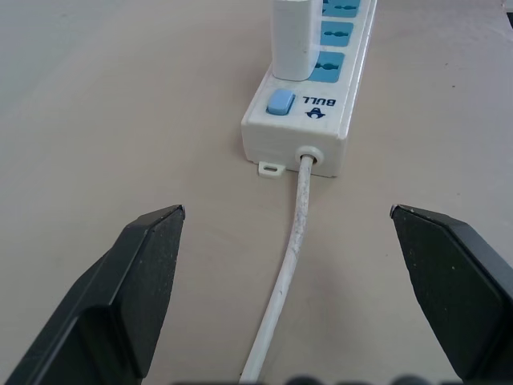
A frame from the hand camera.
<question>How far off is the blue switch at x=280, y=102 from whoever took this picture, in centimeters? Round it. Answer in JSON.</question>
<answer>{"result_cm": 17}</answer>
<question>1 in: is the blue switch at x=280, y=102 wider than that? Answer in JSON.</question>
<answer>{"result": false}</answer>
